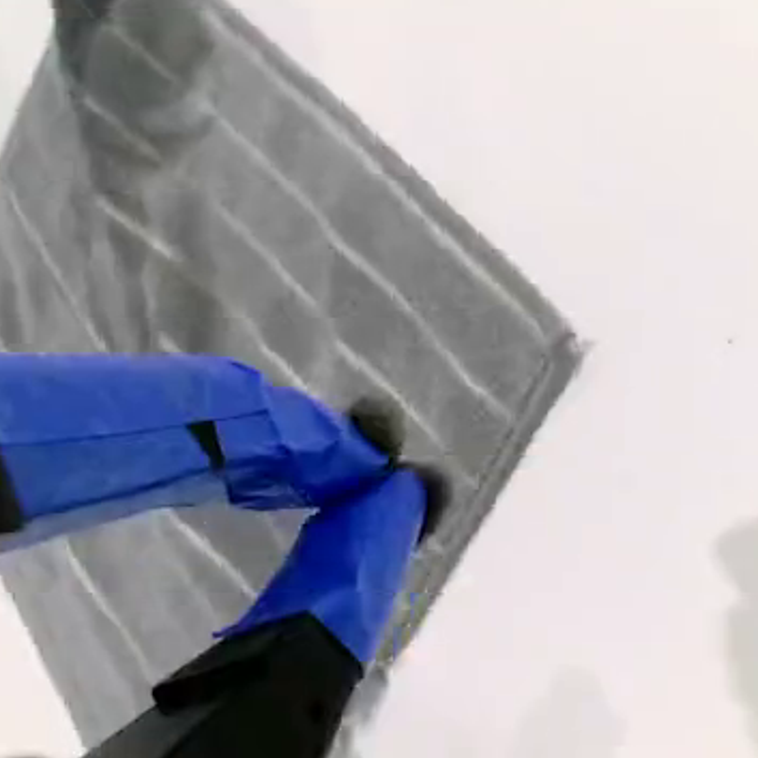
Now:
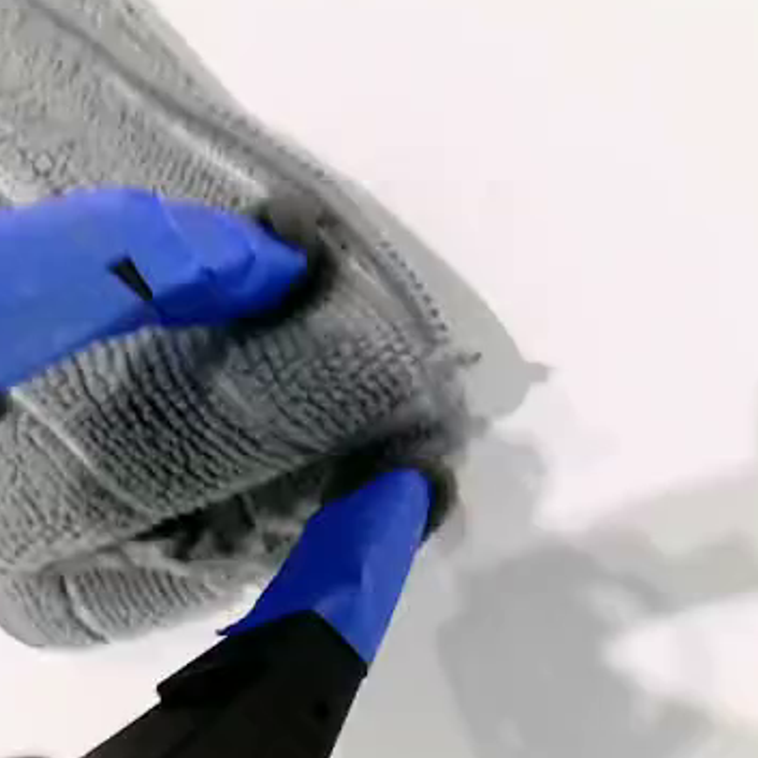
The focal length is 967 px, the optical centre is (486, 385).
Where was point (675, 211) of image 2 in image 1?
[639, 593]
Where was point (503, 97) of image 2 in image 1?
[555, 516]
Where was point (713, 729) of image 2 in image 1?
out of view
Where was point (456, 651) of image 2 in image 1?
out of view
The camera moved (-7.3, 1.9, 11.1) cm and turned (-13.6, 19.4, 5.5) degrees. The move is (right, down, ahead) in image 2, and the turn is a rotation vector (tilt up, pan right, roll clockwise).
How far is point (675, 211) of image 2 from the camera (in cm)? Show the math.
In image 1: (639, 593)
Lens distortion: small
Without the rotation = (639, 593) rotated by (13.6, -19.4, -5.5) degrees = (316, 359)
Parallax in x = 316 − 675 = -359 px
Pixels from centre = 316 − 486 = -170 px
Depth = (focal length × move right − pixels from centre × move ahead) / parallax = (967 × (-7.3) − (-170) × 11.1) / (-359) = (-7059.1 − (-1887)) / (-359) = -5172.1 / (-359) = 14.4 cm
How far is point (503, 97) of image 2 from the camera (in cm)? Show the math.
In image 1: (555, 516)
Lens distortion: small
Without the rotation = (555, 516) rotated by (13.6, -19.4, -5.5) degrees = (222, 293)
Parallax in x = 222 − 503 = -281 px
Pixels from centre = 222 − 486 = -264 px
Depth = (focal length × move right − pixels from centre × move ahead) / parallax = (967 × (-7.3) − (-264) × 11.1) / (-281) = (-7059.1 − (-2930.4)) / (-281) = -4128.7 / (-281) = 14.7 cm
